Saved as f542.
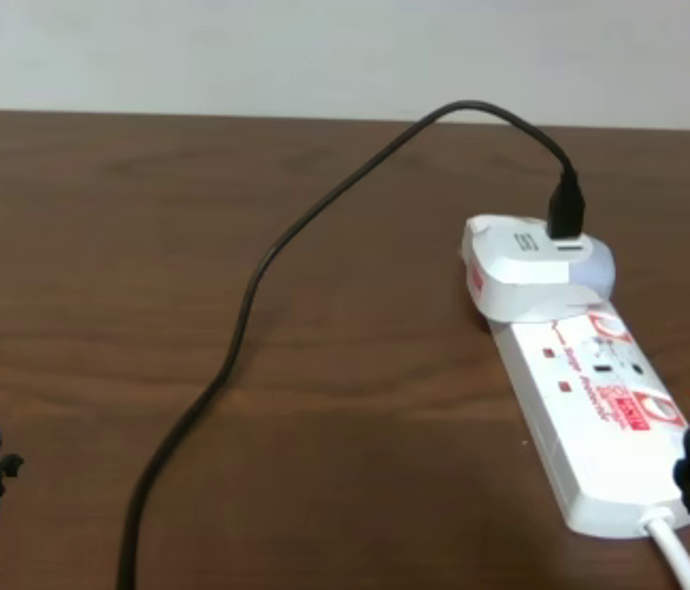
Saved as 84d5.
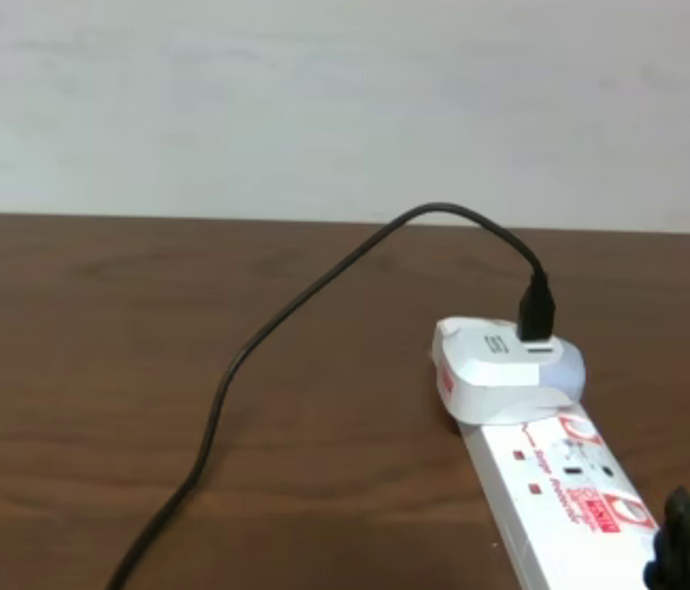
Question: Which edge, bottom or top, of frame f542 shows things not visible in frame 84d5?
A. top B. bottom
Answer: B.

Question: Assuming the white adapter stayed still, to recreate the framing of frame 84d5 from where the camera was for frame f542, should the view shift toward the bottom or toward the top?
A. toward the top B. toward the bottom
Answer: A.

